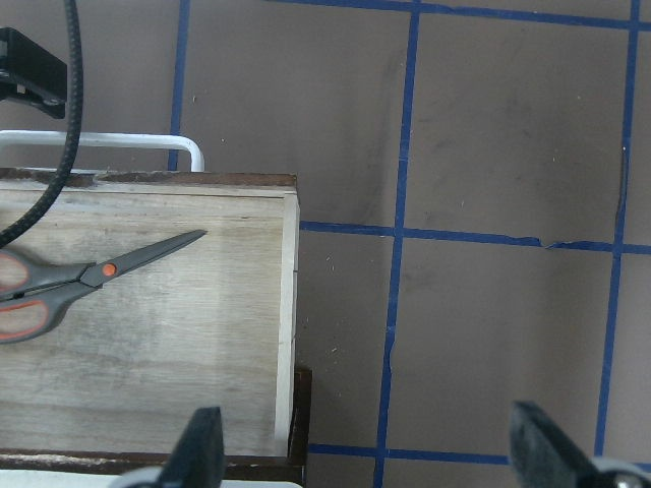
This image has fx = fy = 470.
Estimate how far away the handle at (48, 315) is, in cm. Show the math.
True size ≈ 3.0 cm
Edges: (42, 292), (52, 329)
Size in pixels = √((52 − 42)² + (329 − 292)²) = 38 px
Distance from the camera = focal length × true size ÷ size in pixels = 470 × 3.0 ÷ 38 = 37.1 cm
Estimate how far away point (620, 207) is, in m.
0.505
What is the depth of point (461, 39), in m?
0.498
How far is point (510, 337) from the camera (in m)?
0.507
